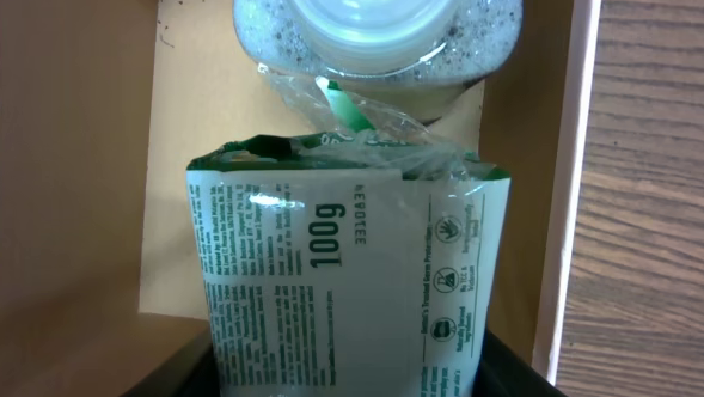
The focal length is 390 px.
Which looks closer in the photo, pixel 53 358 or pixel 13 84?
pixel 13 84

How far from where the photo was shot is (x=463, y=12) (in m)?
0.10

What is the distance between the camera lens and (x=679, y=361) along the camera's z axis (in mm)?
207

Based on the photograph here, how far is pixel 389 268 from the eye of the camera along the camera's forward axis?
65 mm

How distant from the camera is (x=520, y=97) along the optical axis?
152 millimetres

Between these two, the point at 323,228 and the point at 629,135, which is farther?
the point at 629,135

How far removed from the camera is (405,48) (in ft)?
0.31

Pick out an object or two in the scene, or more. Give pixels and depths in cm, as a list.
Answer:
- container (568, 159): 11.6 cm
- green packet (347, 280): 6.6 cm
- pump bottle (377, 29): 8.8 cm

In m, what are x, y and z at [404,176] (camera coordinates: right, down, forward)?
(0.008, -0.004, 0.062)

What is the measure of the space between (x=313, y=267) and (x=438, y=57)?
0.07m

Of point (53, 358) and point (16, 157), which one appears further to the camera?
point (53, 358)

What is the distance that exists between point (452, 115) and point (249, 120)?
0.11m

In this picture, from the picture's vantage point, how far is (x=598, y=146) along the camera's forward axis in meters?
0.20

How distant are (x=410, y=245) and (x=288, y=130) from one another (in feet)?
0.53

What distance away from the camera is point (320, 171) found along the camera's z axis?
0.202 feet

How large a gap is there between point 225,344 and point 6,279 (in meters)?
0.13

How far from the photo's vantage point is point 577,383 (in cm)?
21.1

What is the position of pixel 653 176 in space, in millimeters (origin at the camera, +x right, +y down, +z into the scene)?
(155, -11, 202)
